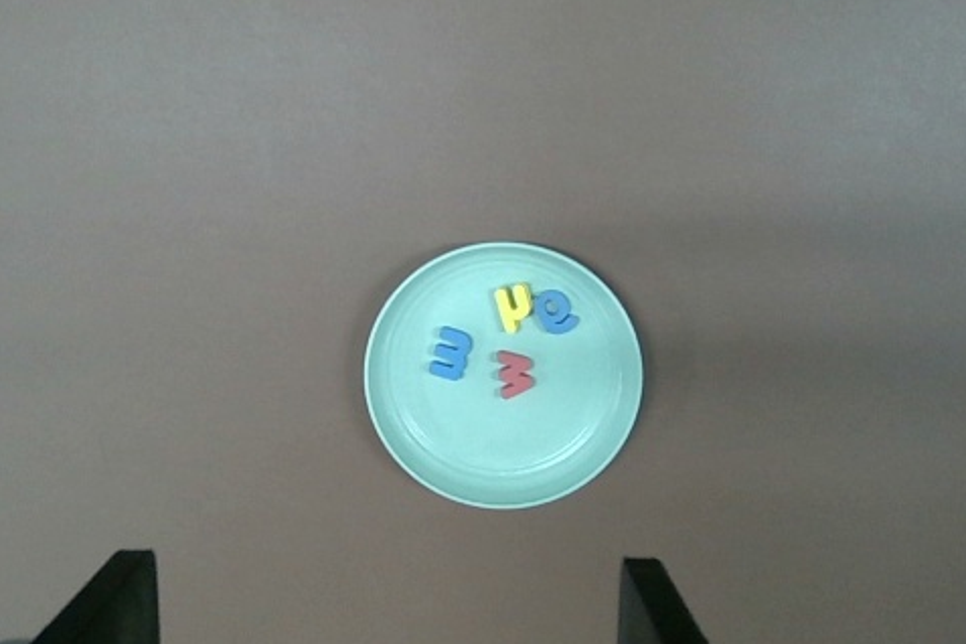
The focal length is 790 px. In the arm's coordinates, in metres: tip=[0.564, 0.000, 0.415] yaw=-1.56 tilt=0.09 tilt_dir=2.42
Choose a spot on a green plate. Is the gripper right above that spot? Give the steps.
Green plate: at (485, 448)
Spot straight below the gripper: (462, 295)
Gap right in the picture: about 0.015 m
Gap up in the picture: about -0.118 m
Picture right, in the arm's axes = (cos(yaw), sin(yaw)) = (cos(-1.56), sin(-1.56)) = (0.011, -1.000)
Picture up, in the arm's axes = (-sin(yaw), cos(yaw)) = (1.000, 0.011)
Move = gap right * picture right + gap up * picture up = 0.015 * (0.011, -1.000) + (-0.118) * (1.000, 0.011) = (-0.118, -0.016) m
New position = tip + move = (0.564, 0.000) + (-0.118, -0.016) = (0.446, -0.016) m
Distance to move = sqrt((-0.118)^2 + (-0.016)^2) = 0.119 m
Lined up (within 0.02 m)? 0.119 >= 0.02, so no
